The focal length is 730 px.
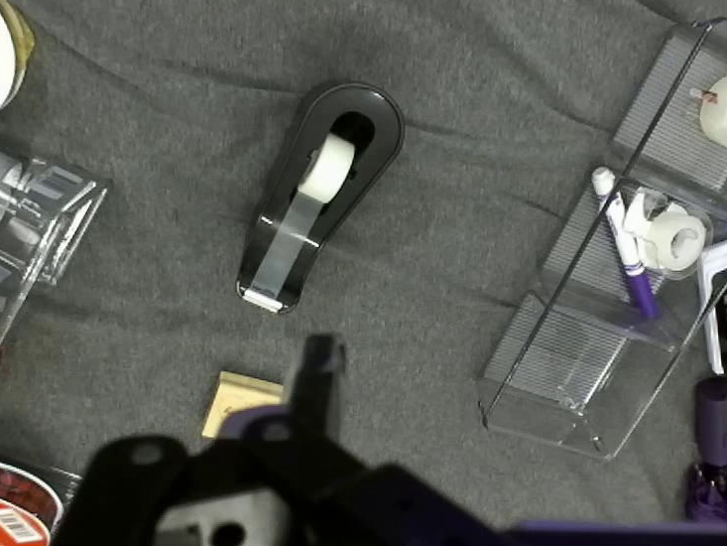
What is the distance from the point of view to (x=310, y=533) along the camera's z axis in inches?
3.91

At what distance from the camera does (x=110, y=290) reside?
54.8cm

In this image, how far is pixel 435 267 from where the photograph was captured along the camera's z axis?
0.58 metres

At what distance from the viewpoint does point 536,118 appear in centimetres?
53.6

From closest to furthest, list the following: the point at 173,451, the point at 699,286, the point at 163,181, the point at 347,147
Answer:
the point at 173,451 → the point at 347,147 → the point at 163,181 → the point at 699,286

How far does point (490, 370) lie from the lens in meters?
0.62

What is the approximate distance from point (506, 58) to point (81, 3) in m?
0.28

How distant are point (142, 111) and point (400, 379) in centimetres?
29.1

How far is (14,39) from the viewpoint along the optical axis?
1.499ft

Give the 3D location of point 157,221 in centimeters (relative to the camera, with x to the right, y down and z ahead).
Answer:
(-14.6, -3.6, 53.1)

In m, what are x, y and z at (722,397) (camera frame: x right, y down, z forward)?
(0.323, 0.112, 0.634)

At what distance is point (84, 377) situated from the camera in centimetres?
57.4

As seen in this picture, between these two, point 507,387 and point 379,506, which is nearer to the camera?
point 379,506

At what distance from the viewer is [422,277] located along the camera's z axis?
578 mm

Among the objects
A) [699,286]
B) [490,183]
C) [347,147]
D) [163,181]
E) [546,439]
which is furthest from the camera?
[546,439]

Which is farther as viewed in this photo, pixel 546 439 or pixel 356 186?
pixel 546 439

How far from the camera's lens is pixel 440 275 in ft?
1.90

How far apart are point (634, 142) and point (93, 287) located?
420 millimetres

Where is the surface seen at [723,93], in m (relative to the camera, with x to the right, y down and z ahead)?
(0.269, -0.134, 0.530)

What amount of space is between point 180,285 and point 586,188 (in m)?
0.32

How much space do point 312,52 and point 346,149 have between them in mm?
79

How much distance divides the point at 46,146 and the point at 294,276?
18.4 cm
